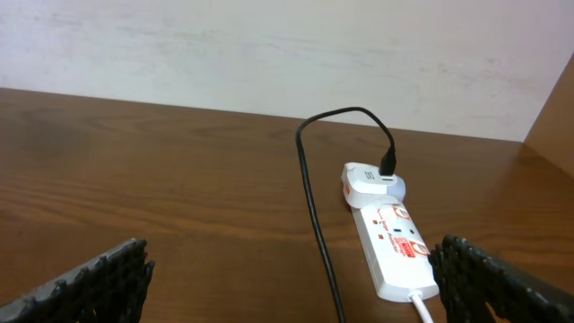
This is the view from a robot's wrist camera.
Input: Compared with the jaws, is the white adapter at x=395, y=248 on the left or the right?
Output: Easy: right.
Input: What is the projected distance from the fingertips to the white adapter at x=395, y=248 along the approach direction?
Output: Approximately 16.6 cm.
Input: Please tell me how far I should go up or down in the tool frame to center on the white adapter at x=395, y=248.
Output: You'd move 13.8 cm down.
